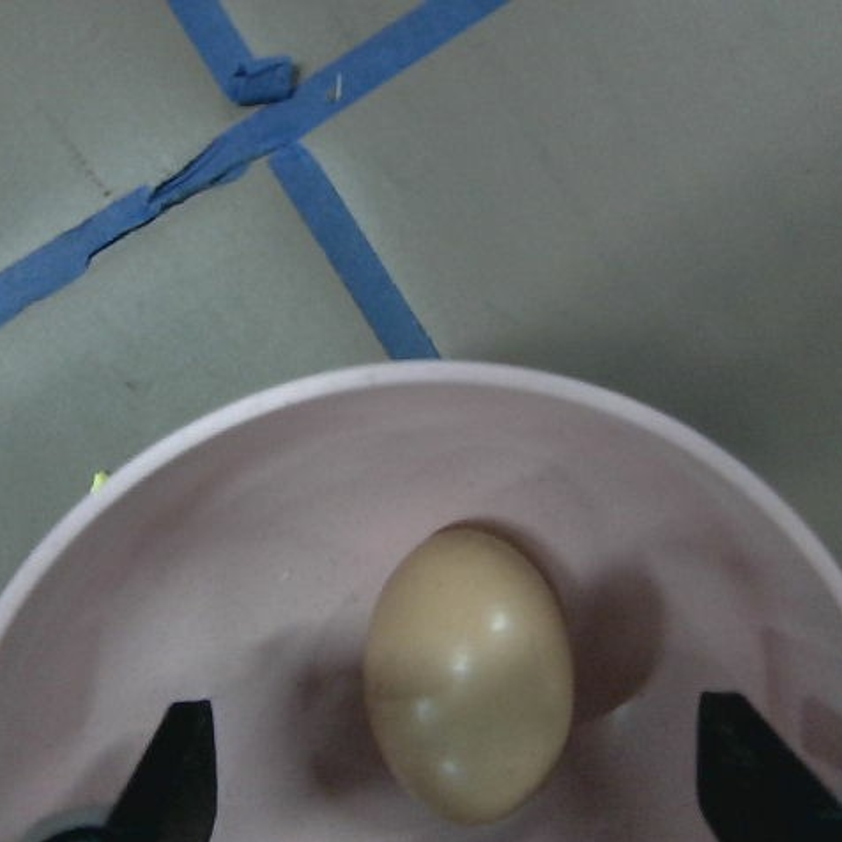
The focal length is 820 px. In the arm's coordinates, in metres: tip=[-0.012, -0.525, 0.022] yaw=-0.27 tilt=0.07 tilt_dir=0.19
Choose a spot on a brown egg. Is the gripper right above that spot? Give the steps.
Brown egg: at (469, 673)
Where the gripper would land: (450, 721)
Gap right in the image: about 0.003 m
Gap up in the image: about 0.011 m
Image right, in the arm's axes = (cos(yaw), sin(yaw)) = (cos(-0.27), sin(-0.27)) = (0.964, -0.267)
Image up, in the arm's axes = (-sin(yaw), cos(yaw)) = (0.267, 0.964)
Move = gap right * image right + gap up * image up = 0.003 * (0.964, -0.267) + 0.011 * (0.267, 0.964) = (0.006, 0.010) m
New position = tip + move = (-0.012, -0.525) + (0.006, 0.010) = (-0.006, -0.515) m
Length of the move = sqrt(0.006^2 + 0.010^2) = 0.012 m
Lined up (within 0.02 m)? 0.012 < 0.02, so yes
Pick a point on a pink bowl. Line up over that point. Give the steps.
Pink bowl: at (259, 529)
Where the gripper would land: (450, 721)
Gap right in the image: about -0.038 m
Gap up in the image: about 0.036 m
Image right, in the arm's axes = (cos(yaw), sin(yaw)) = (cos(-0.27), sin(-0.27)) = (0.964, -0.267)
Image up, in the arm's axes = (-sin(yaw), cos(yaw)) = (0.267, 0.964)
Move = gap right * image right + gap up * image up = -0.038 * (0.964, -0.267) + 0.036 * (0.267, 0.964) = (-0.027, 0.045) m
New position = tip + move = (-0.012, -0.525) + (-0.027, 0.045) = (-0.039, -0.480) m
Length of the move = sqrt((-0.027)^2 + 0.045^2) = 0.052 m
Lined up before moving (within 0.02 m)? 0.052 >= 0.02, so no
